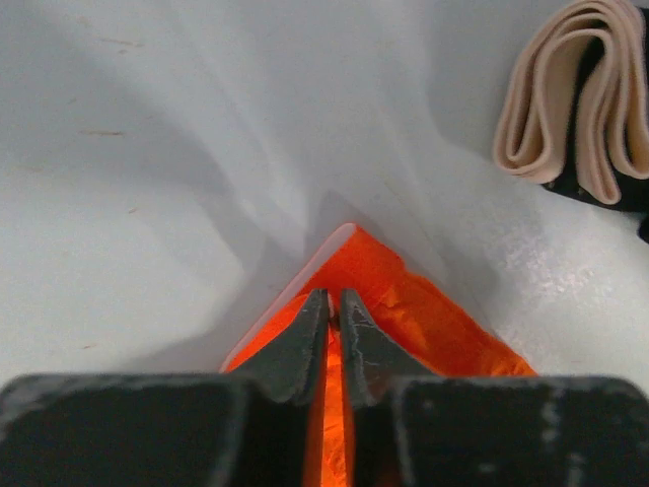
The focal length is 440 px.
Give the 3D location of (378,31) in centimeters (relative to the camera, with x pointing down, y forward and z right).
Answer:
(-8.0, 16.3, 2.1)

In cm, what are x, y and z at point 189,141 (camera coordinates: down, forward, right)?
(-3.6, 15.4, -4.7)

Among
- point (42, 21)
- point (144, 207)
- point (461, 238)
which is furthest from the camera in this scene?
point (461, 238)

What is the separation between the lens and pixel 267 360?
86 millimetres

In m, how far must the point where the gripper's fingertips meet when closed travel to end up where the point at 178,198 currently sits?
0.07

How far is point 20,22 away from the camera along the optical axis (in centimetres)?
12.9

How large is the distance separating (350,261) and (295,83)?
0.07 metres

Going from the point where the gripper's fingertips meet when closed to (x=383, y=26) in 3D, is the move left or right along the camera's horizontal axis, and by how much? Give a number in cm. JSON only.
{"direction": "right", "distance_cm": 1.9}

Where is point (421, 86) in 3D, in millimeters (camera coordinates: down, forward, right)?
(-64, 176, 40)

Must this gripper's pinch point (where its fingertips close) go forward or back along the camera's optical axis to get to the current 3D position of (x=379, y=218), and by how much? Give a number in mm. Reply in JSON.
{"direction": "forward", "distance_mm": 41}

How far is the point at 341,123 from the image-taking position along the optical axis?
0.17 meters

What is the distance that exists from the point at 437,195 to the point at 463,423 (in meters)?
0.17

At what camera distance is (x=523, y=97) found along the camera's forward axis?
178 millimetres

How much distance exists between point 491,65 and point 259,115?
4.03 inches

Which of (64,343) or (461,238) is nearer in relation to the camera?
(64,343)

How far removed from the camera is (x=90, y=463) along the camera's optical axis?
0.103 ft

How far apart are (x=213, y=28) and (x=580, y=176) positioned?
0.16 metres

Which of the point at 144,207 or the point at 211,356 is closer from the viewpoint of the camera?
the point at 144,207

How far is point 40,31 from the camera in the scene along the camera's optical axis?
131 millimetres

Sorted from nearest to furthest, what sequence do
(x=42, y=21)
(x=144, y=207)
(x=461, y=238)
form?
1. (x=42, y=21)
2. (x=144, y=207)
3. (x=461, y=238)

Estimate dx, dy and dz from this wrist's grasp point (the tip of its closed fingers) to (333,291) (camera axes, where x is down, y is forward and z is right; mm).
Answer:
(0, 25, 0)

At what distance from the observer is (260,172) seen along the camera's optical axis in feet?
0.55

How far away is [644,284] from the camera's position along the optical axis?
0.885 feet

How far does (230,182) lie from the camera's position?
0.537 feet

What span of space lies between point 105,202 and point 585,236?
23.7 cm

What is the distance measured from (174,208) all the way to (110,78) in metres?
0.05

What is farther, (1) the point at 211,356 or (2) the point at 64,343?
(1) the point at 211,356
